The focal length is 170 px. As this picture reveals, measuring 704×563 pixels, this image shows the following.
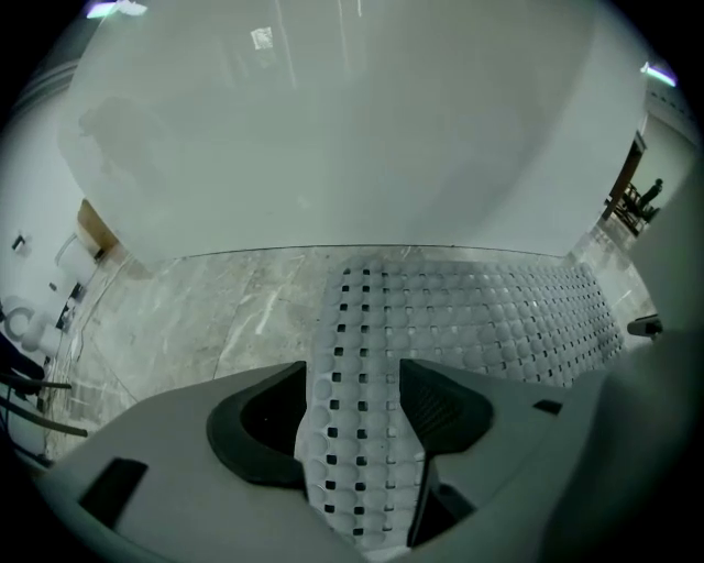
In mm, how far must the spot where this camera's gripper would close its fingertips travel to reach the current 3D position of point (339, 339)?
90

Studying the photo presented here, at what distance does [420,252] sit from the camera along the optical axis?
26.6 cm

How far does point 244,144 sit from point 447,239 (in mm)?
336

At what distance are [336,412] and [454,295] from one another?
21.0cm

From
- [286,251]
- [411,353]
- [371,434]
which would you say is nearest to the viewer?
[371,434]

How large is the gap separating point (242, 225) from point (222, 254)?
0.11m

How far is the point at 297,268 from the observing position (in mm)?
273

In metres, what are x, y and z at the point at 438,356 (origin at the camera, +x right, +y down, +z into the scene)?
(0.097, 0.087, 0.168)

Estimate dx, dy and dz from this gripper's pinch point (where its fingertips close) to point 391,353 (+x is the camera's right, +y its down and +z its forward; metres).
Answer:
(0.035, 0.030, 0.068)

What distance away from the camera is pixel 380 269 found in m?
0.25

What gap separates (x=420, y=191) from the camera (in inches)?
7.97

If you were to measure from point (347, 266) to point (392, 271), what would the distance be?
7.1 cm

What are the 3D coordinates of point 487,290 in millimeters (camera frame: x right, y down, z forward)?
(202, 15, 209)

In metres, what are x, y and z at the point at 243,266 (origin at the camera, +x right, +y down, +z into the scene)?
(-0.214, -0.028, 0.290)

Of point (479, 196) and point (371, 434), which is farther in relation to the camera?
point (479, 196)

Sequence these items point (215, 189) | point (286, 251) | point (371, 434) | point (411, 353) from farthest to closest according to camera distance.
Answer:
point (286, 251) → point (215, 189) → point (411, 353) → point (371, 434)

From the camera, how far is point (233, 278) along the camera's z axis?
273mm

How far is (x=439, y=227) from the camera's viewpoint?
245mm

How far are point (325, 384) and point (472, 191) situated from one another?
314 mm

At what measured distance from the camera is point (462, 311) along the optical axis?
0.646 feet

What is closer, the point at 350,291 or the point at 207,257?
the point at 350,291

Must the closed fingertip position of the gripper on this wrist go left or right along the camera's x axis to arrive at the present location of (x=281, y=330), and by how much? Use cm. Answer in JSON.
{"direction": "left", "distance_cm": 10.5}

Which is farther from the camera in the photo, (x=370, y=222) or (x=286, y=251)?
(x=286, y=251)

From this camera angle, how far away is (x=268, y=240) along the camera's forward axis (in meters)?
0.29

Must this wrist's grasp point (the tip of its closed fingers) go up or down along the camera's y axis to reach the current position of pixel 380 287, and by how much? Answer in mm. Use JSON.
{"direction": "up", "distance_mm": 44}

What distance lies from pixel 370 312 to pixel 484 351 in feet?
0.50

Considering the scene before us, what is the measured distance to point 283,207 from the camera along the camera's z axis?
0.774 ft
